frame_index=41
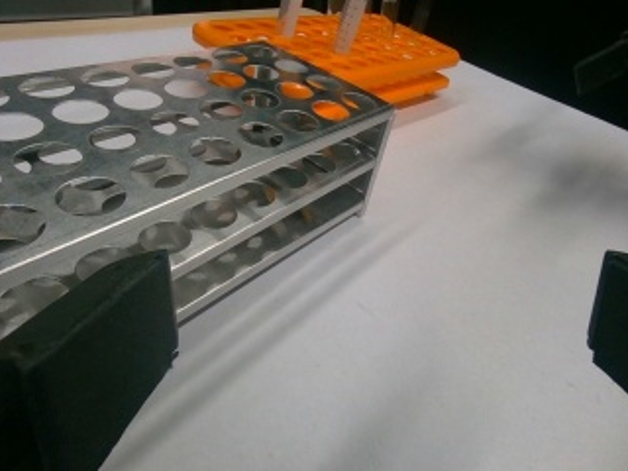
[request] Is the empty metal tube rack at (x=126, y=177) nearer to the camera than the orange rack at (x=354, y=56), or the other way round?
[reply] The empty metal tube rack.
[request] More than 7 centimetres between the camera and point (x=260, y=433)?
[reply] Yes.
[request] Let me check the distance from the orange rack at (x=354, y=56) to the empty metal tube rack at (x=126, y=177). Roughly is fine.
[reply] 27 centimetres.
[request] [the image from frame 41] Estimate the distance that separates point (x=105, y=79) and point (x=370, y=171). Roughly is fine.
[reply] 14 centimetres.
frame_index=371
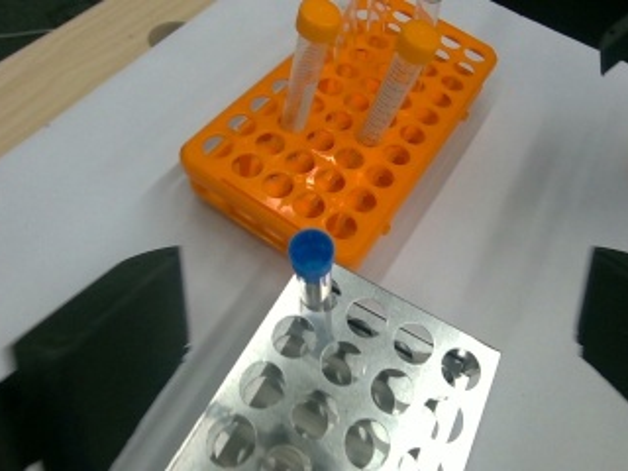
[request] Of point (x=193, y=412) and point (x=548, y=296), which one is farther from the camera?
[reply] Point (x=548, y=296).
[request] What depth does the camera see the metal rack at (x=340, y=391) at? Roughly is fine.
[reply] 17 centimetres.
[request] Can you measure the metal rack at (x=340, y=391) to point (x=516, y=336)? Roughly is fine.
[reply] 16 centimetres.
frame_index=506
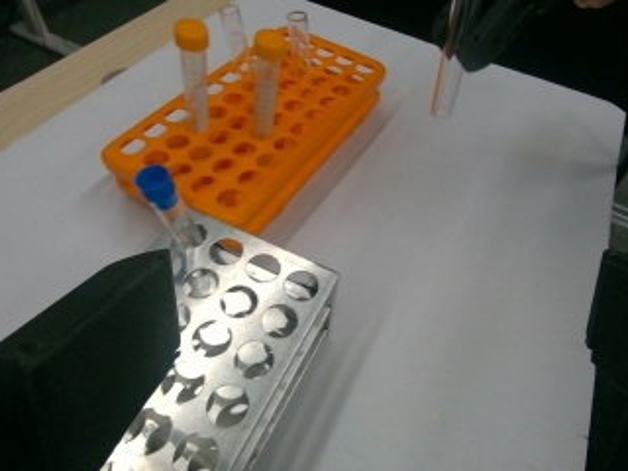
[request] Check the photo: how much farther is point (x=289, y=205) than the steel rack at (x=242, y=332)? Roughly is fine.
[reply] 15 centimetres.
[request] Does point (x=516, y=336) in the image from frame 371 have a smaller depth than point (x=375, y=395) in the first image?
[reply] No.
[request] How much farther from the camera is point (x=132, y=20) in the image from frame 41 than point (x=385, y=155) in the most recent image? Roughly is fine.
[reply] 11 centimetres.
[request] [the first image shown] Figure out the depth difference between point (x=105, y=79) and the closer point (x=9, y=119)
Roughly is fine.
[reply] 4 centimetres.
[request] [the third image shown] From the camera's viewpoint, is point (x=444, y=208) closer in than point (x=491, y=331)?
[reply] No.
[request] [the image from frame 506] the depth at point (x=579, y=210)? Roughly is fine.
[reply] 37 centimetres.
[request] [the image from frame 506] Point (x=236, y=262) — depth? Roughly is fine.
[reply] 24 centimetres.
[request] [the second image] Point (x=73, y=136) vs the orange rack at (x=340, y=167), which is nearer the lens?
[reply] The orange rack at (x=340, y=167).
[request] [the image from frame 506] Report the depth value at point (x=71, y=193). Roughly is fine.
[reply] 36 centimetres.
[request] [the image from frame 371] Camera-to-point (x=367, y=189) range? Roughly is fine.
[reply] 25 centimetres.
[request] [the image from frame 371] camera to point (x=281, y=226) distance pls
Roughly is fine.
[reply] 24 centimetres.
